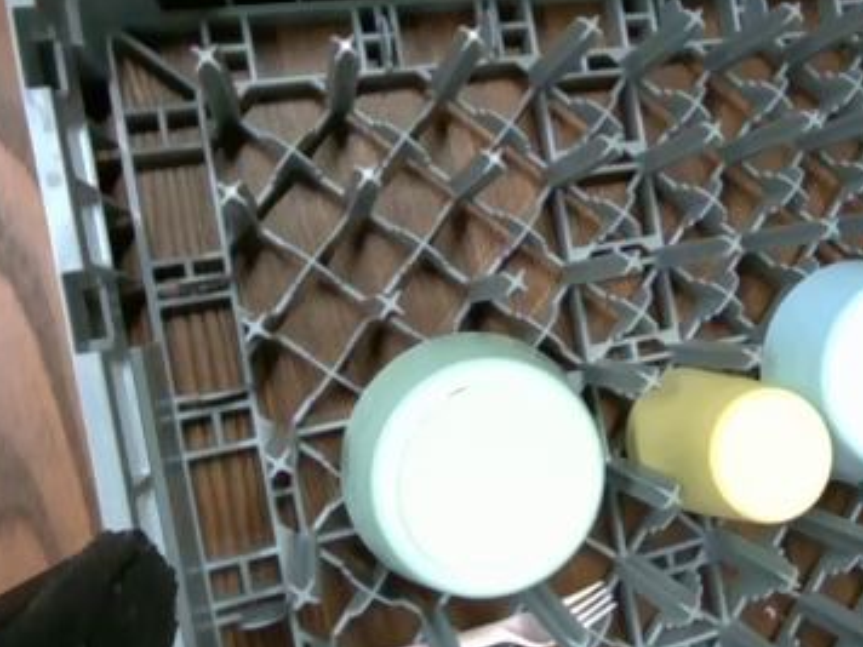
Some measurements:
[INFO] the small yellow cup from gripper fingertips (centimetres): 25.1
